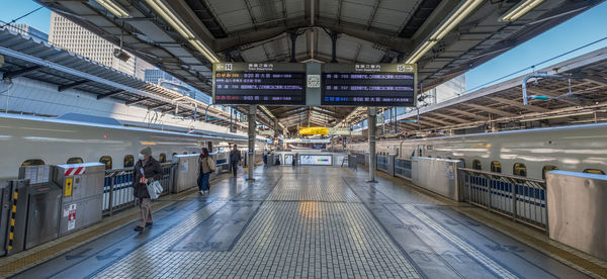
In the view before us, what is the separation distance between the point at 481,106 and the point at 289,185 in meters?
19.7

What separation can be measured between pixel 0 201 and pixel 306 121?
120ft

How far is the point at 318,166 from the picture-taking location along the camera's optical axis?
21.0 metres

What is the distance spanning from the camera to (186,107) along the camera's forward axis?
18969 mm

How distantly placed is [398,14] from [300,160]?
15459mm

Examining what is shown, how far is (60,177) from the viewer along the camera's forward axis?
4.75 metres

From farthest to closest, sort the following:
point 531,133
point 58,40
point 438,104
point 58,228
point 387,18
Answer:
point 58,40
point 438,104
point 387,18
point 531,133
point 58,228

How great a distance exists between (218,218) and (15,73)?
12150 millimetres

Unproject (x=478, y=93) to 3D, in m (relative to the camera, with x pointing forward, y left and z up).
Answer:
(18.25, -13.17, 3.47)

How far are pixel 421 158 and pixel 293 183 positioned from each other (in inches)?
224

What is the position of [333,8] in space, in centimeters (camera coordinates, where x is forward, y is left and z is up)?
(789, -97, 427)

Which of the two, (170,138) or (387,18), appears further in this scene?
(170,138)

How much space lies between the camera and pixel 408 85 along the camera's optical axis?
8.48 metres

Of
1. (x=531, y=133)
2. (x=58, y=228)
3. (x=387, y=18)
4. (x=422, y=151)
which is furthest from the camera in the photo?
(x=422, y=151)

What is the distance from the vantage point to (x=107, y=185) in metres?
6.08

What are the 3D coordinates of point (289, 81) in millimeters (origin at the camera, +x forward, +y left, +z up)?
(8648, 488, 2080)

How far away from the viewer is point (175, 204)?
23.8 ft

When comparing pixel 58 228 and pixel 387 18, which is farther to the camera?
pixel 387 18

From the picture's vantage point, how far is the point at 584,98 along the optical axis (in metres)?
15.6

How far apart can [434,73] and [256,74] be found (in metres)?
7.26

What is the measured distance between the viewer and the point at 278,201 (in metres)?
7.71

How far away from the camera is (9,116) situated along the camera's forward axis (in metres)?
4.54

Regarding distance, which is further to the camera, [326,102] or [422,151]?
[422,151]
